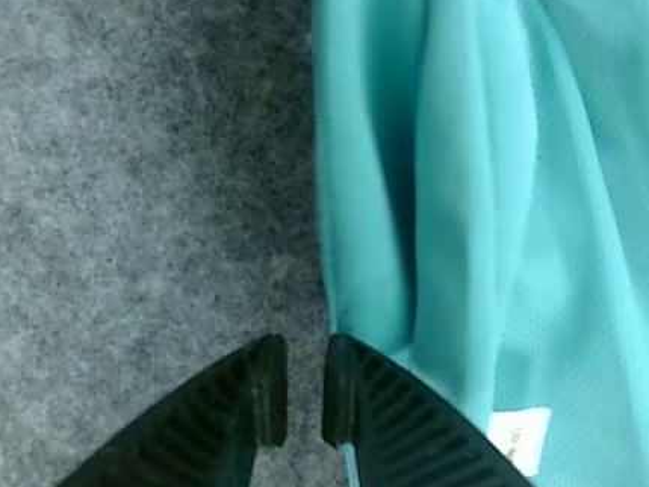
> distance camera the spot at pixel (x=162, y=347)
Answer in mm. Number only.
155
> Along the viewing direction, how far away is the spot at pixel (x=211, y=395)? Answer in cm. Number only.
10.7
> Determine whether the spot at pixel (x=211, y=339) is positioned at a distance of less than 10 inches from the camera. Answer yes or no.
yes
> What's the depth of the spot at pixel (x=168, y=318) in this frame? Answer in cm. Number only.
15.5
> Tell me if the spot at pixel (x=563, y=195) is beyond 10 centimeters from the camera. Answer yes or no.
yes
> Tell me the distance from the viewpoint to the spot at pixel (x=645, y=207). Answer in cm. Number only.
13.4
